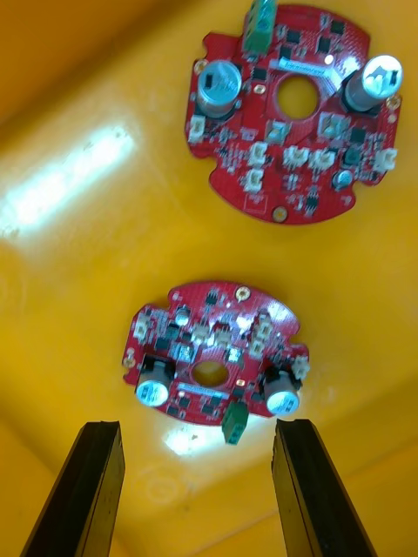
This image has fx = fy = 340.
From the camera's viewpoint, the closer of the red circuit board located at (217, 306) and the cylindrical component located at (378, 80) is the cylindrical component.
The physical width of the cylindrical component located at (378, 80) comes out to fifteen millimetres.
